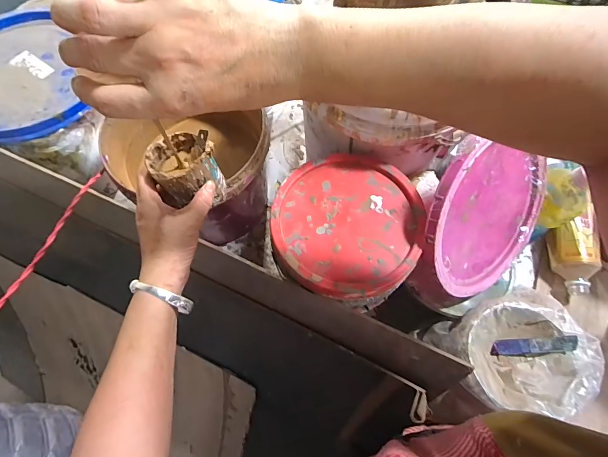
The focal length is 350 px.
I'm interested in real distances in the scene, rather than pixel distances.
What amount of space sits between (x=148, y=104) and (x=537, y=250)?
637mm

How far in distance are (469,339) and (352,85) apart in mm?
363

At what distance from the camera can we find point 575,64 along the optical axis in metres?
0.17

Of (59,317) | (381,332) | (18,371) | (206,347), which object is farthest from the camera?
(18,371)

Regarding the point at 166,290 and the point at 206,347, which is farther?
the point at 206,347

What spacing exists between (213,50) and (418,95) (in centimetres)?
11.9

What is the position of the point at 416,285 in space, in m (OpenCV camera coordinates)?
(0.163, 0.082, 0.508)

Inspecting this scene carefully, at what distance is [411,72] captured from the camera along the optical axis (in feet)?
0.64

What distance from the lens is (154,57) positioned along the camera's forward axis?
19.2cm

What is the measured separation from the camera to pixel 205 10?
19.1 centimetres

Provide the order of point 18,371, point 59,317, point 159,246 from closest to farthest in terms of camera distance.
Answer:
1. point 159,246
2. point 59,317
3. point 18,371

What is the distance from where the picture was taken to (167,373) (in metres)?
0.32

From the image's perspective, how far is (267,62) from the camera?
0.20m

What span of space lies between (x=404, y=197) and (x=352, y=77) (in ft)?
0.88

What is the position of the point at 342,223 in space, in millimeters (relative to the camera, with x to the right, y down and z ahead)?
(47, -6, 432)

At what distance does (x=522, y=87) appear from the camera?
0.602 ft

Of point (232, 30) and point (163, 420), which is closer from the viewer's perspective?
point (232, 30)

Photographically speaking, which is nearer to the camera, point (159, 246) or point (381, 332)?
point (159, 246)

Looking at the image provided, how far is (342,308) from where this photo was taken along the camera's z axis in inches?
16.25

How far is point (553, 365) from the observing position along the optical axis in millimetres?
425

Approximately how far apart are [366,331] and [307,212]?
160 mm

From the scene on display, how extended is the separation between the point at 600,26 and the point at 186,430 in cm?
109.3

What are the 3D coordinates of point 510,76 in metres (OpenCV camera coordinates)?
(0.108, -0.079, 0.182)
